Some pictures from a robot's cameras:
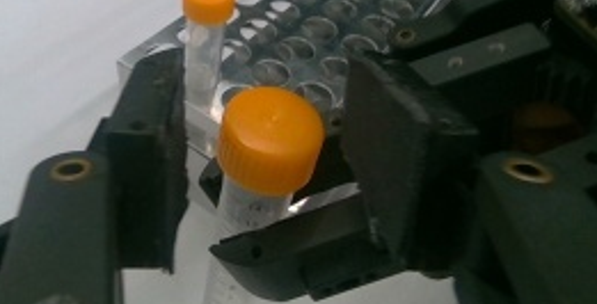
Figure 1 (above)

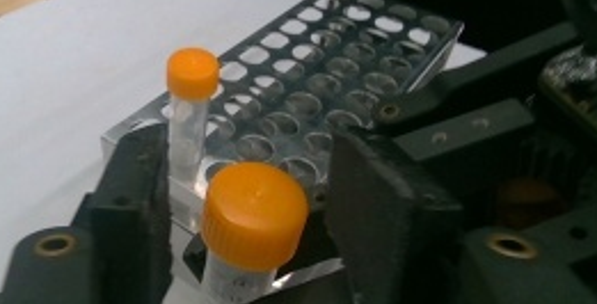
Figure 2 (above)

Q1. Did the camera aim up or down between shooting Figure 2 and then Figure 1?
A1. Down

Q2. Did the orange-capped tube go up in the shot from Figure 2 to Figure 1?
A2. Yes

